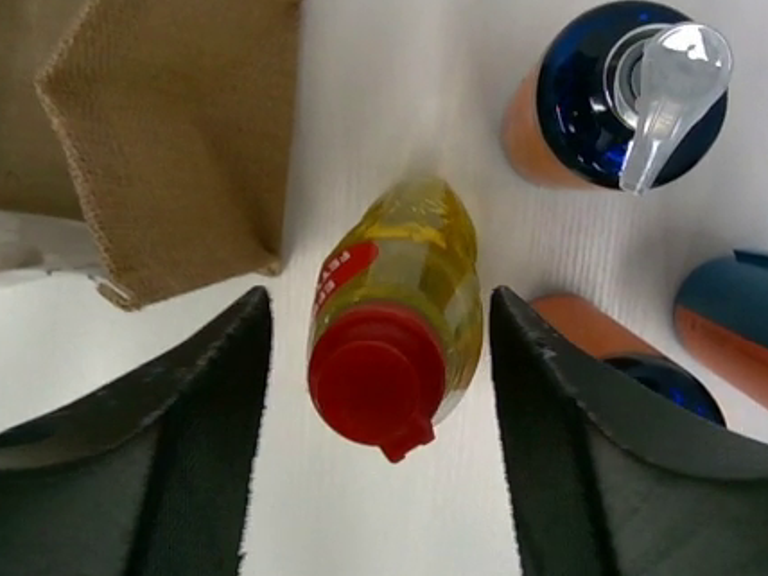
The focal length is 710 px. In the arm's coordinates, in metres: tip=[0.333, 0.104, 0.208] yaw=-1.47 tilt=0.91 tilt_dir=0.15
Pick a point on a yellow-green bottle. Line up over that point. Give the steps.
Yellow-green bottle: at (399, 318)
Going straight down, the gripper lands at: (379, 297)
Gap right in the picture ≈ 0.005 m
Gap up in the picture ≈ -0.003 m
Picture right, in the arm's axes = (cos(yaw), sin(yaw)) = (cos(-1.47), sin(-1.47)) = (0.101, -0.995)
Picture up, in the arm's axes = (-sin(yaw), cos(yaw)) = (0.995, 0.101)
Move = gap right × picture right + gap up × picture up = 0.005 × (0.101, -0.995) + (-0.003) × (0.995, 0.101) = (-0.002, -0.005) m
Goal = tip + move = (0.333, 0.104) + (-0.002, -0.005) = (0.331, 0.099) m
Distance to move = √((-0.002)² + (-0.005)²) = 0.005 m
Lined up to begin with (within 0.02 m)? 0.005 < 0.02, so yes
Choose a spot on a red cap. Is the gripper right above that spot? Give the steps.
Red cap: at (379, 363)
Going straight down, the gripper lands at: (379, 297)
Gap right in the picture ≈ 0.001 m
Gap up in the picture ≈ -0.011 m
Picture right, in the arm's axes = (cos(yaw), sin(yaw)) = (cos(-1.47), sin(-1.47)) = (0.101, -0.995)
Picture up, in the arm's axes = (-sin(yaw), cos(yaw)) = (0.995, 0.101)
Move = gap right × picture right + gap up × picture up = 0.001 × (0.101, -0.995) + (-0.011) × (0.995, 0.101) = (-0.011, -0.002) m
Goal = tip + move = (0.333, 0.104) + (-0.011, -0.002) = (0.322, 0.102) m
Distance to move = √((-0.011)² + (-0.002)²) = 0.011 m
Lined up (within 0.02 m)? 0.011 < 0.02, so yes
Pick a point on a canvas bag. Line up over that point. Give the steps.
Canvas bag: at (128, 88)
Going straight down, the gripper lands at: (379, 297)
Gap right in the picture ≈ -0.085 m
Gap up in the picture ≈ 0.060 m
Picture right, in the arm's axes = (cos(yaw), sin(yaw)) = (cos(-1.47), sin(-1.47)) = (0.101, -0.995)
Picture up, in the arm's axes = (-sin(yaw), cos(yaw)) = (0.995, 0.101)
Move = gap right × picture right + gap up × picture up = -0.085 × (0.101, -0.995) + 0.060 × (0.995, 0.101) = (0.051, 0.091) m
Goal = tip + move = (0.333, 0.104) + (0.051, 0.091) = (0.384, 0.195) m
Distance to move = √(0.051² + 0.091²) = 0.104 m
Lined up to begin with (within 0.02 m)? 0.104 ≥ 0.02, so no
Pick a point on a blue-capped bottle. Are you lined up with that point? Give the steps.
Blue-capped bottle: at (621, 108)
Going straight down, the gripper lands at: (379, 297)
Gap right in the picture ≈ 0.058 m
Gap up in the picture ≈ 0.045 m
Picture right, in the arm's axes = (cos(yaw), sin(yaw)) = (cos(-1.47), sin(-1.47)) = (0.101, -0.995)
Picture up, in the arm's axes = (-sin(yaw), cos(yaw)) = (0.995, 0.101)
Move = gap right × picture right + gap up × picture up = 0.058 × (0.101, -0.995) + 0.045 × (0.995, 0.101) = (0.051, -0.053) m
Goal = tip + move = (0.333, 0.104) + (0.051, -0.053) = (0.384, 0.051) m
Distance to move = √(0.051² + (-0.053)²) = 0.074 m
Lined up (within 0.02 m)? 0.074 ≥ 0.02, so no
